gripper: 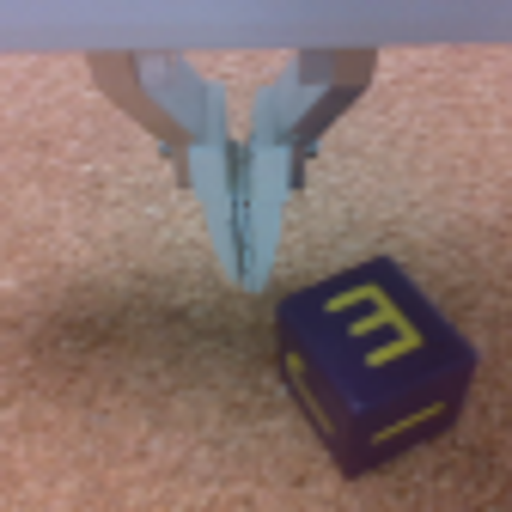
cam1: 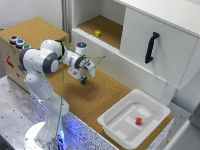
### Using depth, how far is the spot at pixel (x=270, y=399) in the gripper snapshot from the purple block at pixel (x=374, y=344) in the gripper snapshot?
4.4 centimetres.

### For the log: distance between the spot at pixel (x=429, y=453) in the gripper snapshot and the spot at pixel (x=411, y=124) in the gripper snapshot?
13.8 centimetres.

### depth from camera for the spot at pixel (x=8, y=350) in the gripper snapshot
19.3 centimetres.

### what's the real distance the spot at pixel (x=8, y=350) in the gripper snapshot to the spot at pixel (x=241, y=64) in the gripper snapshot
15.9 centimetres.

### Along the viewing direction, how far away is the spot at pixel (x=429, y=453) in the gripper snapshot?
16.6 centimetres.

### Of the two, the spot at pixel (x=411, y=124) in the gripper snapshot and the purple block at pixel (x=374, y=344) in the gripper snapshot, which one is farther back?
The spot at pixel (x=411, y=124) in the gripper snapshot.

